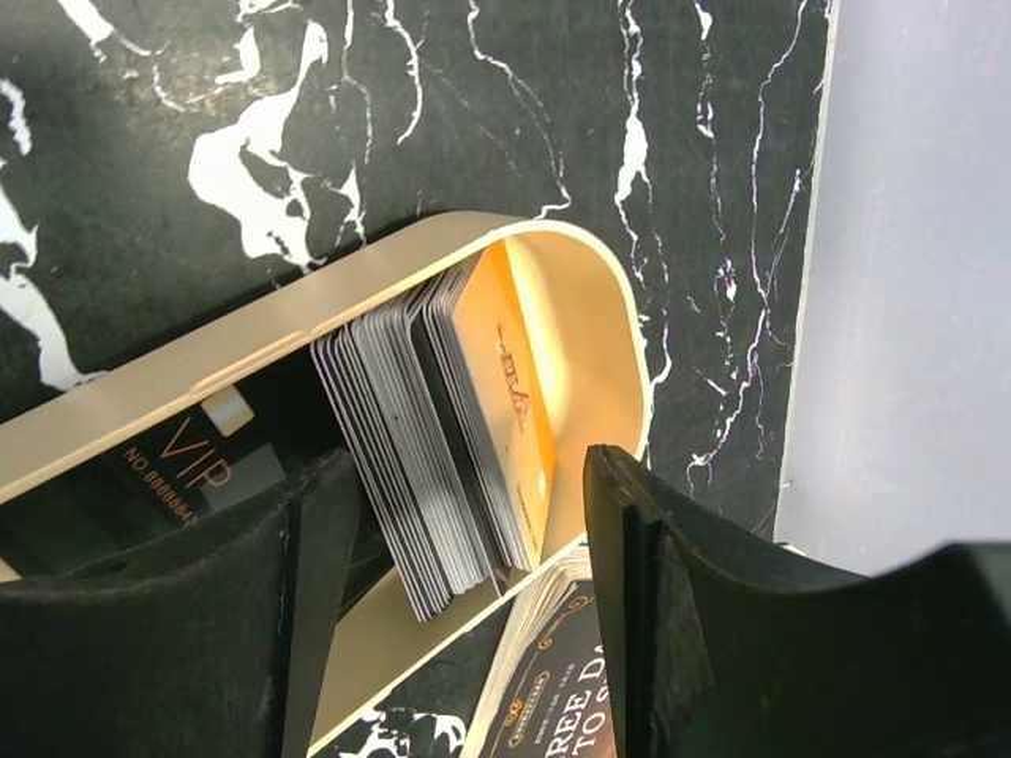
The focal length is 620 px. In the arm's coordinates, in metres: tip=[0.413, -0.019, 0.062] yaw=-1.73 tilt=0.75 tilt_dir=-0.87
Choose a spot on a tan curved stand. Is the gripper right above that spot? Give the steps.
Tan curved stand: pixel (571, 280)
Going straight down, the gripper lands at: (454, 441)
Error right in the picture ~ 0.045 m
Error up in the picture ~ 0.036 m
Picture right, in the arm's axes = (cos(yaw), sin(yaw)) = (cos(-1.73), sin(-1.73)) = (-0.159, -0.987)
Picture up, in the arm's axes = (-sin(yaw), cos(yaw)) = (0.987, -0.159)
Move = error right * picture right + error up * picture up = 0.045 * (-0.159, -0.987) + 0.036 * (0.987, -0.159) = (0.028, -0.050) m
Goal = tip + move = (0.413, -0.019) + (0.028, -0.050) = (0.441, -0.069) m
Length of the move = sqrt(0.028**2 + (-0.050)**2) = 0.057 m
Lined up (within 0.02 m)? 0.057 >= 0.02, so no
